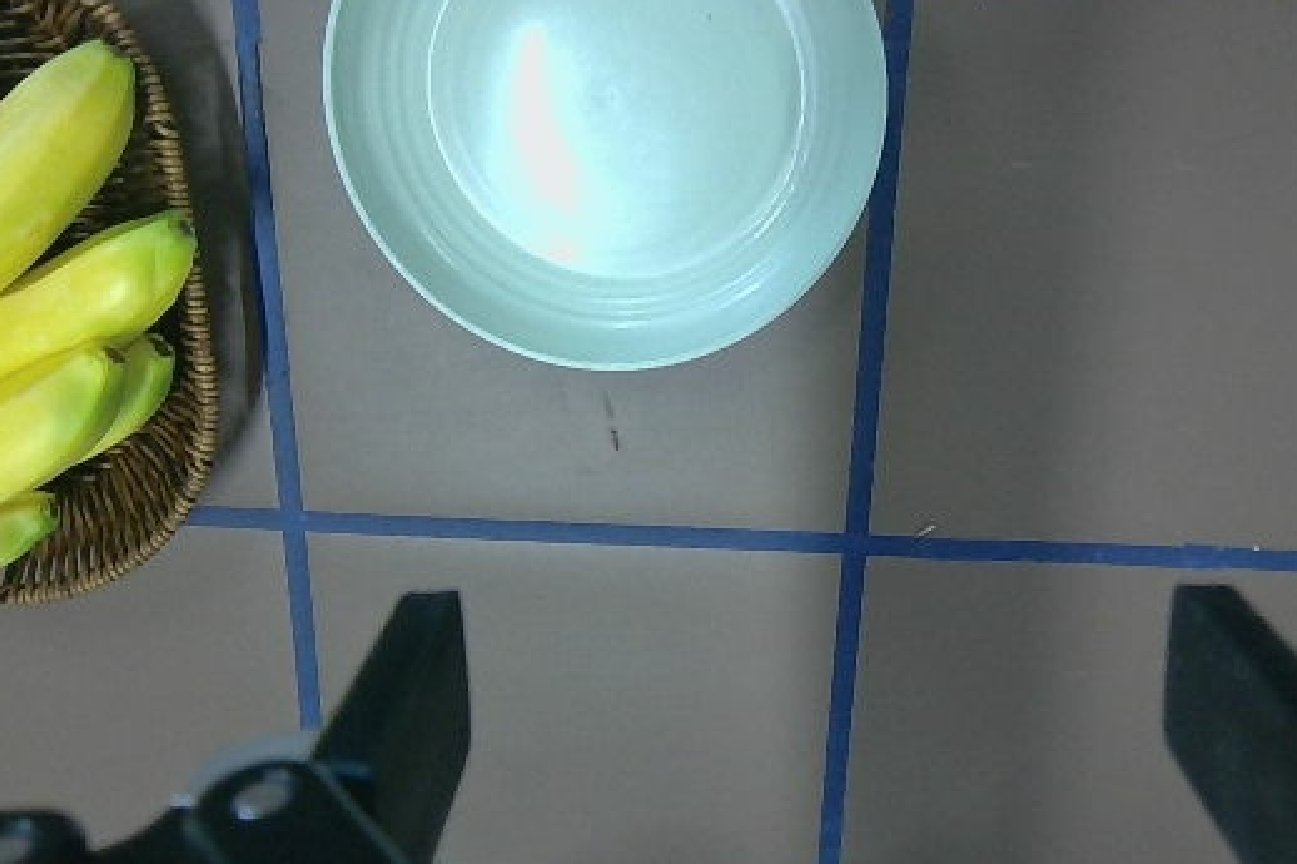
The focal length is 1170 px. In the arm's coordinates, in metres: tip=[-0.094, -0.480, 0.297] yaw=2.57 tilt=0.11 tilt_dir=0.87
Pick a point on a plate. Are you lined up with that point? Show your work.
Plate: at (604, 81)
Spot straight below the gripper: (789, 194)
Error right in the image ≈ -0.066 m
Error up in the image ≈ 0.041 m
Image right, in the arm's axes = (cos(yaw), sin(yaw)) = (cos(2.57), sin(2.57)) = (-0.841, 0.541)
Image up, in the arm's axes = (-sin(yaw), cos(yaw)) = (-0.541, -0.841)
Move = error right · image right + error up · image up = -0.066 · (-0.841, 0.541) + 0.041 · (-0.541, -0.841) = (0.033, -0.070) m
Target = tip + move = (-0.094, -0.480) + (0.033, -0.070) = (-0.061, -0.550) m
Distance to move = √(0.033² + (-0.070)²) = 0.077 m
Lined up (within 0.02 m)? 0.077 ≥ 0.02, so no
